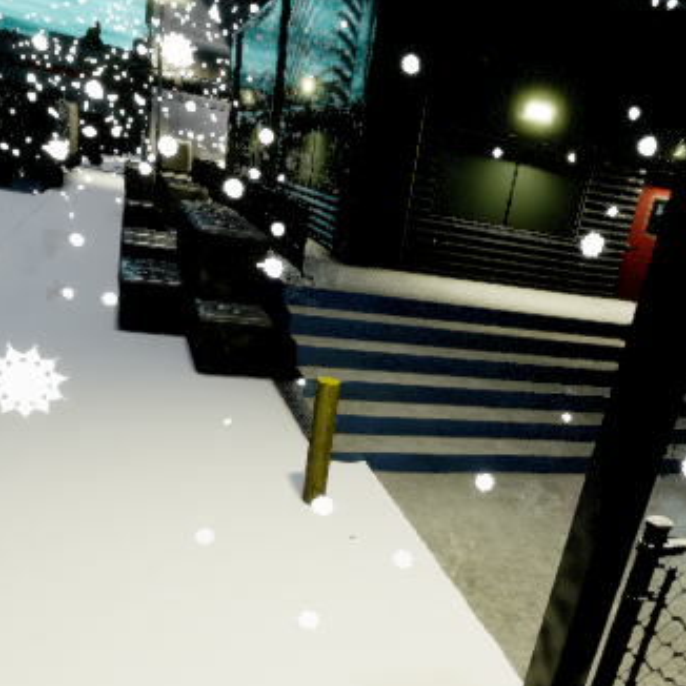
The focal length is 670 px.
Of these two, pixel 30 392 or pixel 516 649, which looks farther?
pixel 516 649

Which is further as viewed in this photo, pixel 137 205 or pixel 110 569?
pixel 137 205

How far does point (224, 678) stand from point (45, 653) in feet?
3.40

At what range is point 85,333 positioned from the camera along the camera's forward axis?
34.7ft

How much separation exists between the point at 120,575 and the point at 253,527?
3.92ft

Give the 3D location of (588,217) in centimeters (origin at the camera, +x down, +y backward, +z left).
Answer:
(-230, -1310, -474)

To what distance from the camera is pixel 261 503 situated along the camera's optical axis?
5.97 metres

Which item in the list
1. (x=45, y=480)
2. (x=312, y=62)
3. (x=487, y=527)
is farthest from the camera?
(x=312, y=62)

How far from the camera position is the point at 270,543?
5311mm

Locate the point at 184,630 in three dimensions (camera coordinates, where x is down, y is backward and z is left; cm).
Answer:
(184, -417, 101)

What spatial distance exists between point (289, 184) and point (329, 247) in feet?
14.3

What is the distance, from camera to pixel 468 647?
426 cm

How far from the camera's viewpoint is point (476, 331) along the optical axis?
9485mm

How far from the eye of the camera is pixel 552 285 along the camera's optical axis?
13.3 m

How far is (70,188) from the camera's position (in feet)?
109

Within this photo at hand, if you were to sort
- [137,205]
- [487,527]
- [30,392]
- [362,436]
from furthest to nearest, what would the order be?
[137,205], [362,436], [487,527], [30,392]

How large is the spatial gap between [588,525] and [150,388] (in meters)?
7.06

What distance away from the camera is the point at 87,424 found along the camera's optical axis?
724 cm

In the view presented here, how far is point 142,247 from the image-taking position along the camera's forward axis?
14.7 meters

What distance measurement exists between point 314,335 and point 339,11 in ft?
25.8

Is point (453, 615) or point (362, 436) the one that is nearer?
point (453, 615)

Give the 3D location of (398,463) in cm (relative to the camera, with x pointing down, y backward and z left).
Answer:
(138, -735, -63)

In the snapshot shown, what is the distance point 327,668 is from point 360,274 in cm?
785
